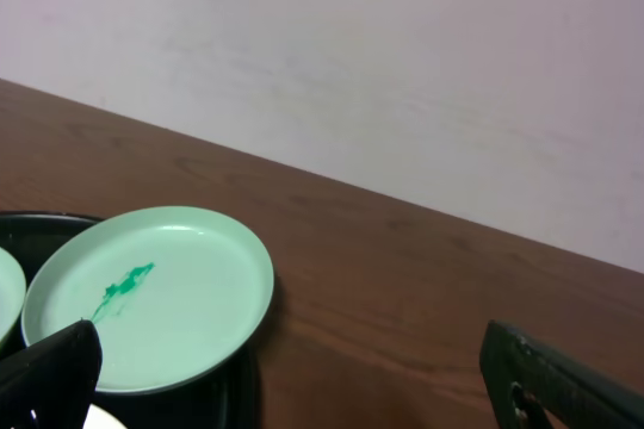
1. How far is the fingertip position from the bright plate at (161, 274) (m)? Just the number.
0.255
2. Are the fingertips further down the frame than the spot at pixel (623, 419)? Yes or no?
No.
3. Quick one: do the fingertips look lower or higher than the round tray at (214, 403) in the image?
Higher.
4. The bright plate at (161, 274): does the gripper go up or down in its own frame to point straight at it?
down
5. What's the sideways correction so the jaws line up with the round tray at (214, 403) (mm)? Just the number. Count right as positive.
-47
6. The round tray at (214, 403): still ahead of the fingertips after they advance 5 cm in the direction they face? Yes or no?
Yes.
